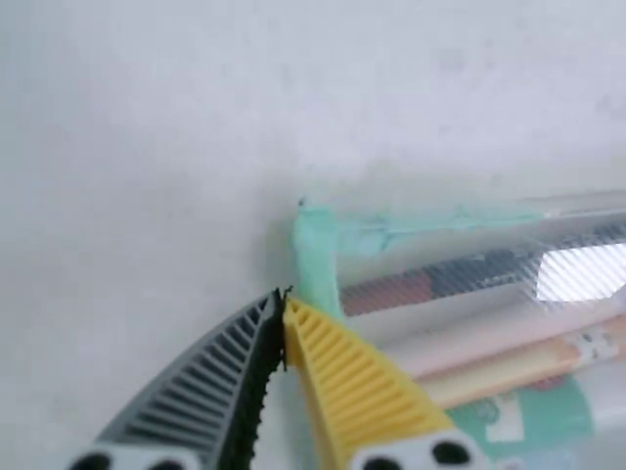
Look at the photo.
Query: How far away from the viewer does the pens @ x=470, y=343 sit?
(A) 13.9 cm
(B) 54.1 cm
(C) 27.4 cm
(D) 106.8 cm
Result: (A) 13.9 cm
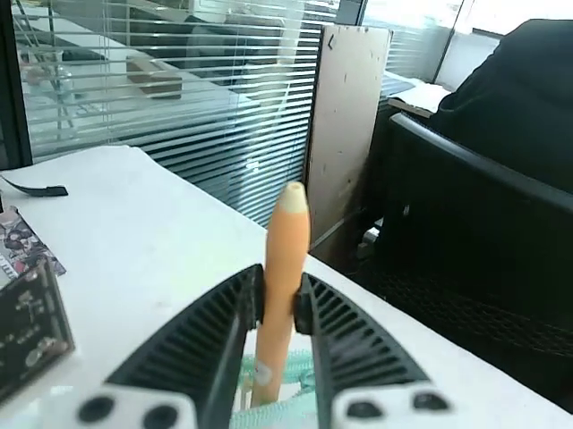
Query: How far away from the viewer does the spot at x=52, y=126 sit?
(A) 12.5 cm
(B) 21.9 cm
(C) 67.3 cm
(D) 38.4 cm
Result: (C) 67.3 cm
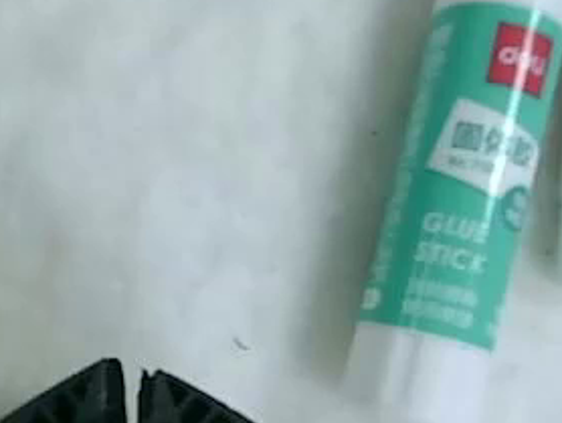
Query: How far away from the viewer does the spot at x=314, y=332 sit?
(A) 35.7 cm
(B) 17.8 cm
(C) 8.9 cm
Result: (B) 17.8 cm
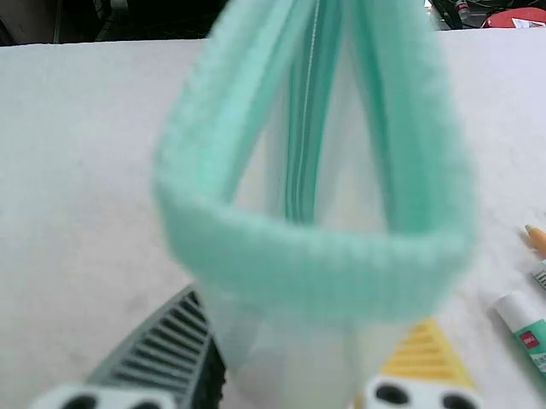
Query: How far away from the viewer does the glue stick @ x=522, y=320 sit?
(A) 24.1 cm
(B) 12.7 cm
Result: (A) 24.1 cm
